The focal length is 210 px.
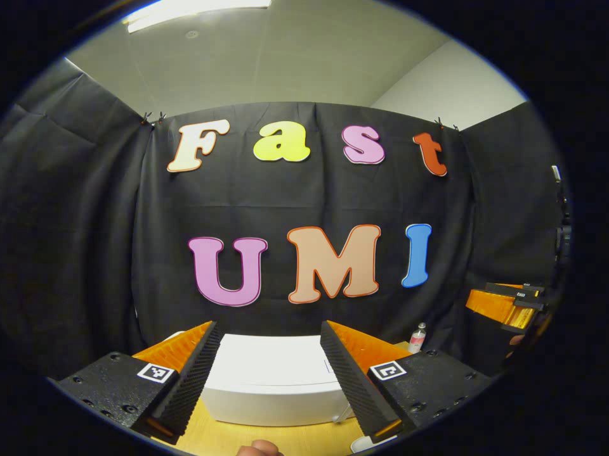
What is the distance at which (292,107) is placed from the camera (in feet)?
2.627

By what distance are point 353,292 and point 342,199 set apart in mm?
385

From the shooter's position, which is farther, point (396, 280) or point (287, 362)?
point (396, 280)

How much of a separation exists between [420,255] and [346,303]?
1.217 feet

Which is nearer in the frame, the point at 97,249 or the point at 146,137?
the point at 97,249

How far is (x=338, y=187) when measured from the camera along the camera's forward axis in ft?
2.423

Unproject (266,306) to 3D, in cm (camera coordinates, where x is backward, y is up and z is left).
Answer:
(-66.1, -31.9, 12.6)

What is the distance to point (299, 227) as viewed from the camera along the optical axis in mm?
698

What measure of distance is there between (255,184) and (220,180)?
140 mm

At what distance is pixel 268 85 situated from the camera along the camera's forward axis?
0.963 m

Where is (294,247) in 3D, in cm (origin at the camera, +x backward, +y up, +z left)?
(-69.1, -7.5, 3.3)

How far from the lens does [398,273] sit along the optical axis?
28.54 inches

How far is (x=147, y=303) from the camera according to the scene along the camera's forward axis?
601 mm

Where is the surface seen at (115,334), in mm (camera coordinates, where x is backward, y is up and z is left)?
(-430, -505, 737)

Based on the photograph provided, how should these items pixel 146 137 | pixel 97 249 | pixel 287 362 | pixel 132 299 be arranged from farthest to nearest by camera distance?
1. pixel 146 137
2. pixel 132 299
3. pixel 97 249
4. pixel 287 362

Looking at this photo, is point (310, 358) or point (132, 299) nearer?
point (310, 358)

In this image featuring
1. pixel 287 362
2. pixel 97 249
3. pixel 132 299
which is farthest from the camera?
pixel 132 299

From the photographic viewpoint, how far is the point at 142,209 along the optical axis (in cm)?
65.1

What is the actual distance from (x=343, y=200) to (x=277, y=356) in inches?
23.76

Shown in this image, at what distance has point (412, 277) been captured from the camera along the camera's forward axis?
718mm

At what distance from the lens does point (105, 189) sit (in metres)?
0.471

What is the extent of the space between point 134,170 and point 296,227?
77.4 cm

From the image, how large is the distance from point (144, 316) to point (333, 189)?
995mm
